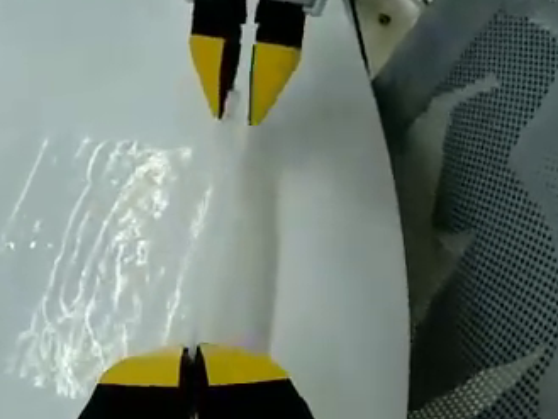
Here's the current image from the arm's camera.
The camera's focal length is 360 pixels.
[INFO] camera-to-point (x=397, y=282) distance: 8 inches
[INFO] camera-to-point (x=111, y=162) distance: 9 inches
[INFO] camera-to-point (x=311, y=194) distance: 9 inches
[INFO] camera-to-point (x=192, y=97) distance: 10 inches
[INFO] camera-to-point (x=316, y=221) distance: 8 inches
